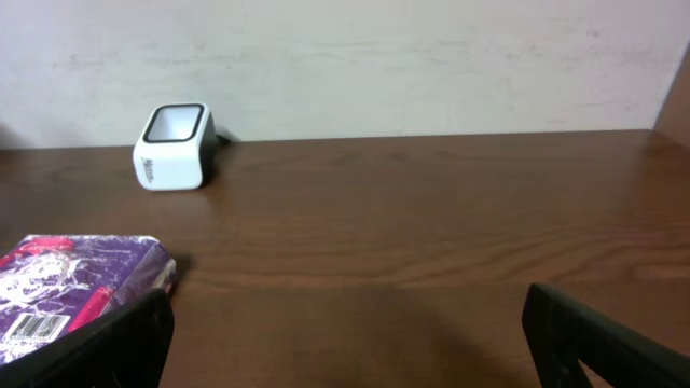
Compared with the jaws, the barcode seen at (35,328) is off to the left.
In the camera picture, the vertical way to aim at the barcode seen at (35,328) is down.
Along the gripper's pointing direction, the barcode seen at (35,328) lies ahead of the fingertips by 0.09 m.
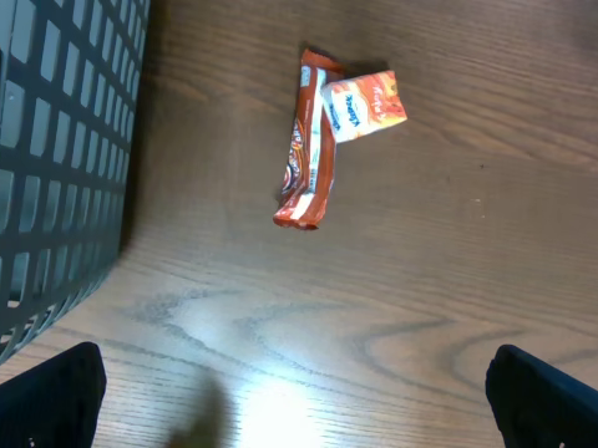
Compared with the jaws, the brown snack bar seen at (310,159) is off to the right.
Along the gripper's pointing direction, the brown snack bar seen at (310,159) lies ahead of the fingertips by 0.29 m.
